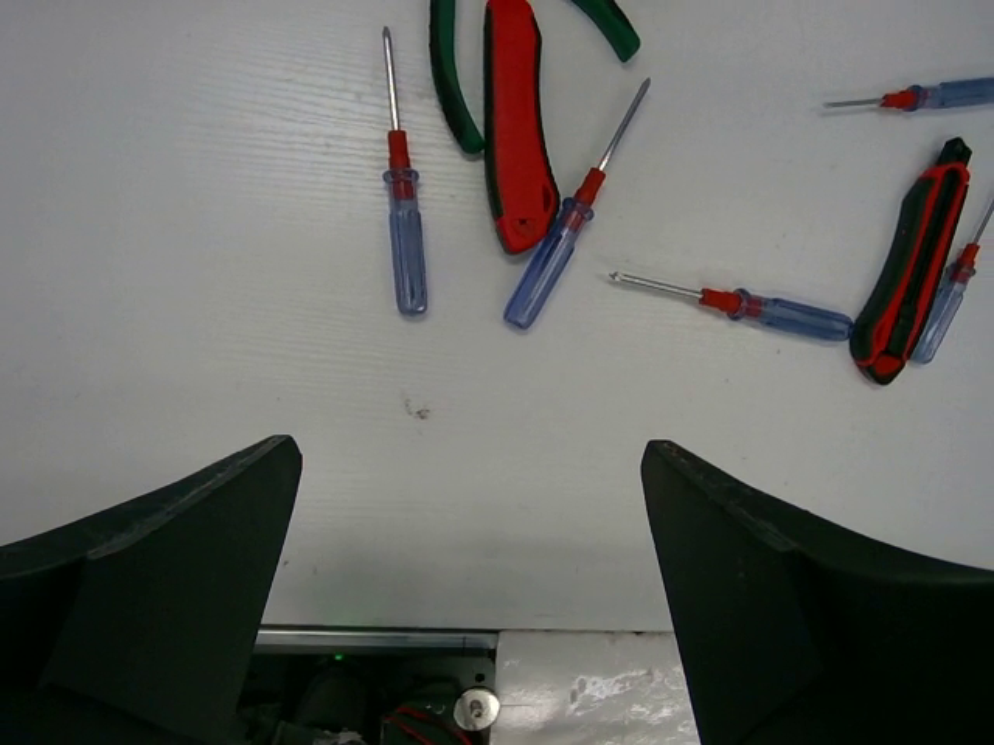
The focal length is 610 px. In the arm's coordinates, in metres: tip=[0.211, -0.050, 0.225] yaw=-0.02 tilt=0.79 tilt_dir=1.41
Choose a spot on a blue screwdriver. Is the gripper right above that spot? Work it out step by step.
Blue screwdriver: pixel (547, 264)
Where the gripper would land: (431, 374)
Gap right in the picture ≈ 0.067 m
Gap up in the picture ≈ 0.064 m
Picture right, in the arm's axes = (cos(yaw), sin(yaw)) = (cos(-0.02), sin(-0.02)) = (1.000, -0.020)
Picture up, in the arm's axes = (-sin(yaw), cos(yaw)) = (0.020, 1.000)
Move = gap right × picture right + gap up × picture up = 0.067 × (1.000, -0.020) + 0.064 × (0.020, 1.000) = (0.068, 0.063) m
Goal = tip + move = (0.211, -0.050) + (0.068, 0.063) = (0.279, 0.013) m
Length of the move = √(0.068² + 0.063²) = 0.093 m
Lined up (within 0.02 m)? 0.093 ≥ 0.02, so no
